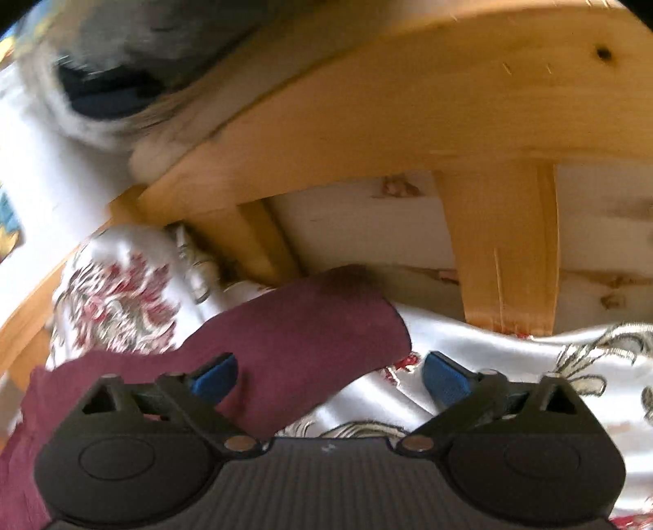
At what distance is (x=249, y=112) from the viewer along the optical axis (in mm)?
134

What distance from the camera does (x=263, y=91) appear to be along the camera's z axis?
0.394 ft

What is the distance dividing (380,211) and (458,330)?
0.240 ft

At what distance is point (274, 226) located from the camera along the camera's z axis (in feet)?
0.685

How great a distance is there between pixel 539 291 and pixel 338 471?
0.363 ft

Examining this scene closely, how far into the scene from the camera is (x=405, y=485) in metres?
0.043

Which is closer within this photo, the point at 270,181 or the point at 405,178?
the point at 405,178

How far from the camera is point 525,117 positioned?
6.8cm

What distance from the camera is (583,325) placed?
103 mm

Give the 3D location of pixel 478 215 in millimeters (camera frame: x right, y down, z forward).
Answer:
(59, -28, 109)

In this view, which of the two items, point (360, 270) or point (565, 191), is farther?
point (360, 270)

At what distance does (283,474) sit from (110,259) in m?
0.299

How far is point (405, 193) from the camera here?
0.139 metres

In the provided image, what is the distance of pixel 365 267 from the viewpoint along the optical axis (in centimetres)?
19.1

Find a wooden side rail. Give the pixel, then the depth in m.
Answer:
(408, 102), 0.091 m

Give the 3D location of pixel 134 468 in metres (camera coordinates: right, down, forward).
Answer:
(-0.036, 0.034, 0.040)

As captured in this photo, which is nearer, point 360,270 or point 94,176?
point 360,270

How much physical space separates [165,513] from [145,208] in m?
0.414
